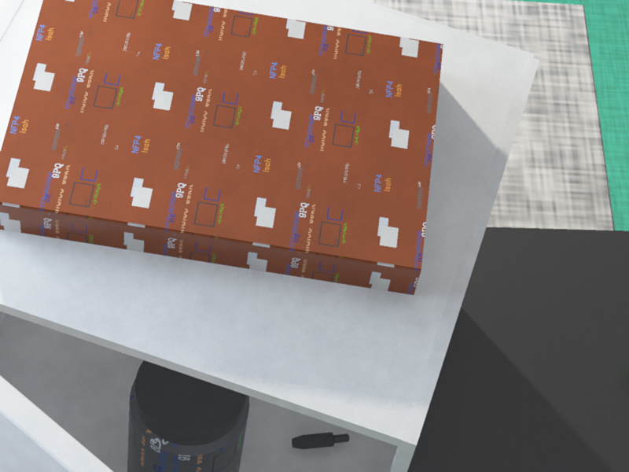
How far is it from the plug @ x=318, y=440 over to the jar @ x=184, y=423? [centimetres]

approximately 17.8 cm

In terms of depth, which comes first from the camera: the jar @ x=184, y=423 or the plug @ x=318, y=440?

the jar

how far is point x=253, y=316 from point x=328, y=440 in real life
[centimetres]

approximately 27.0 cm

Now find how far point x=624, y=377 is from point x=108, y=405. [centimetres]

approximately 35.9 cm

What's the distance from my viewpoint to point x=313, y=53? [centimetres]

approximately 90.9 cm

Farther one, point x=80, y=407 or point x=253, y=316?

point x=80, y=407

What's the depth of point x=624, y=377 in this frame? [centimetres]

approximately 116.1 cm

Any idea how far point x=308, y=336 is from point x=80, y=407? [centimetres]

approximately 30.4 cm

